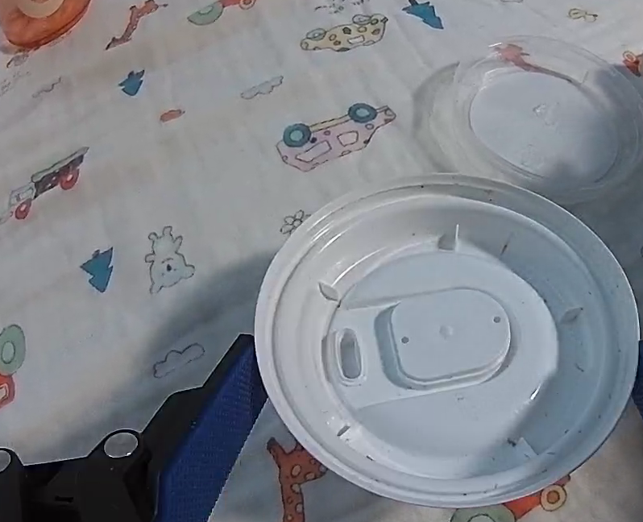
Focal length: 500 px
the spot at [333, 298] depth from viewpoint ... 12.9 cm
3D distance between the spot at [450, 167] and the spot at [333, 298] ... 10.0 cm
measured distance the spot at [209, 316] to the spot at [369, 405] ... 8.6 cm
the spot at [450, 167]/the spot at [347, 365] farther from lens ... The spot at [450, 167]
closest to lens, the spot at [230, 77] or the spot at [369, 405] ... The spot at [369, 405]
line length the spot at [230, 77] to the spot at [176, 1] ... 9.3 cm
